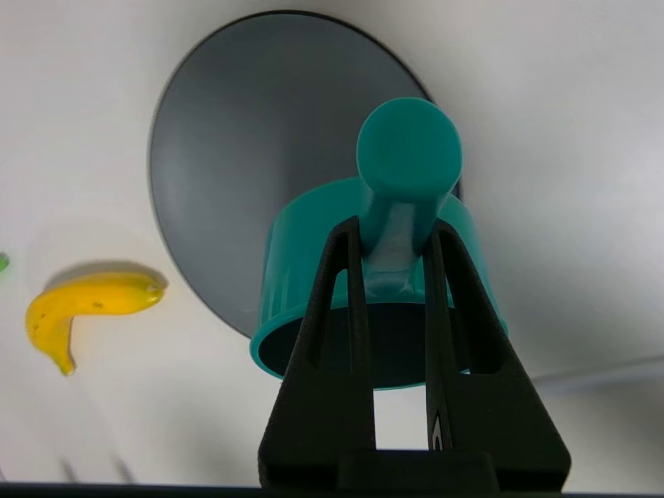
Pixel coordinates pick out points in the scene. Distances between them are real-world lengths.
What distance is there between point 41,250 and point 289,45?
1.055ft

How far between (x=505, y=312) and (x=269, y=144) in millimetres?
194

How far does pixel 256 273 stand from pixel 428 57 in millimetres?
190

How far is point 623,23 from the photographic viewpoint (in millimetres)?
223

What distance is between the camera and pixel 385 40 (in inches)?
10.80

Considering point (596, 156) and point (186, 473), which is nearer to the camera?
point (596, 156)

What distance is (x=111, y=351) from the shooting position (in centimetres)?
43.5

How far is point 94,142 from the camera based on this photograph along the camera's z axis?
38.3cm

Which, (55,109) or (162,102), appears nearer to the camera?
(162,102)

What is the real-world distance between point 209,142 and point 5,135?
23.4 cm

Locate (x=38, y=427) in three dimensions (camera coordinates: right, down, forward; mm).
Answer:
(-336, 206, 523)

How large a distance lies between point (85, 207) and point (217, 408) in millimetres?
212

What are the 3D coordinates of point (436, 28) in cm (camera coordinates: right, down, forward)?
(6.2, -12.9, 26.1)

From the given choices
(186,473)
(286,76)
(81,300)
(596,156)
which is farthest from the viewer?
(186,473)

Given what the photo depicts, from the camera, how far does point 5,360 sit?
515mm

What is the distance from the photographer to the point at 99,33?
0.365m

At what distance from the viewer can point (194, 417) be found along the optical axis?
412 mm

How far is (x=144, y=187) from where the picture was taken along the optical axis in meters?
0.370

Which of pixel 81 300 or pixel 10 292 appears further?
pixel 10 292

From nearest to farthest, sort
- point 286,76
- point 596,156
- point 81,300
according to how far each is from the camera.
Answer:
point 596,156, point 286,76, point 81,300

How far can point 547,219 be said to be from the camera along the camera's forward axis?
10.22 inches

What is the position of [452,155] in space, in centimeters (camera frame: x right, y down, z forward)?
(2.6, -2.0, 9.7)

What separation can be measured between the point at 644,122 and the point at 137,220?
360 millimetres
